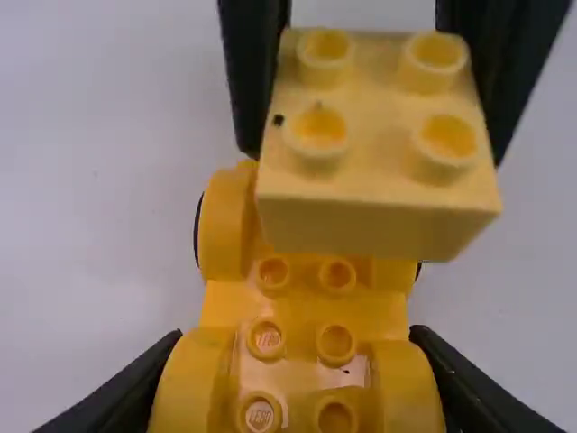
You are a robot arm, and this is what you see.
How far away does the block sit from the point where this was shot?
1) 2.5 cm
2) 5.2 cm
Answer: 2
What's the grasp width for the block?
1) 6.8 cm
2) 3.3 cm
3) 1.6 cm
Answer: 2
